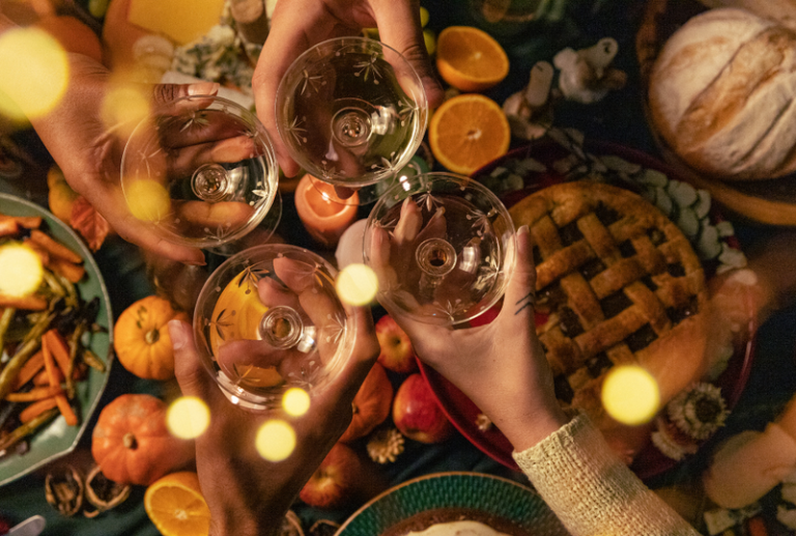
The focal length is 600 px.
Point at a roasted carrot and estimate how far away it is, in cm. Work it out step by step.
Pixel: (55, 383)
Endpoints: (41, 337), (72, 425)
Span in pixels = √((72 - 41)² + (425 - 337)²) = 93 px
Real span ≈ 9.0 cm
Distance from the camera = focal length · real span / span in pixels = 600 · 9.0 / 93 = 58.1 cm
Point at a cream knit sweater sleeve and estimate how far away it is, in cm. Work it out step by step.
Pixel: (595, 486)
Endpoints: (531, 447), (697, 534)
Span in pixels = √((697 - 531)² + (534 - 447)²) = 187 px
Real span ≈ 15.5 cm
Distance from the camera = focal length · real span / span in pixels = 600 · 15.5 / 187 = 49.7 cm
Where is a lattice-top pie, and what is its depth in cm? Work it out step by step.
Pixel: (612, 288)
Endpoints: (568, 182), (663, 400)
Span in pixels = √((663 - 568)² + (400 - 182)²) = 238 px
Real span ≈ 23.2 cm
Distance from the camera = focal length · real span / span in pixels = 600 · 23.2 / 238 = 58.5 cm
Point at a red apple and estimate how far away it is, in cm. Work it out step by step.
Pixel: (343, 480)
Endpoints: (300, 491), (378, 471)
Span in pixels = √((378 - 300)² + (491 - 471)²) = 81 px
Real span ≈ 7.9 cm
Distance from the camera = focal length · real span / span in pixels = 600 · 7.9 / 81 = 58.5 cm
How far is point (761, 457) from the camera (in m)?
0.595
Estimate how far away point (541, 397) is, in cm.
49.9
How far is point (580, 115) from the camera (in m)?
0.645
